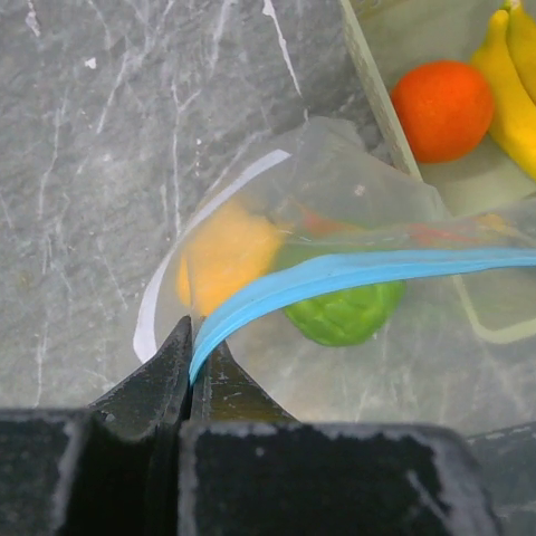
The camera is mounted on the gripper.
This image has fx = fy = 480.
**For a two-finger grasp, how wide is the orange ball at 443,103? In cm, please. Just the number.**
6.6

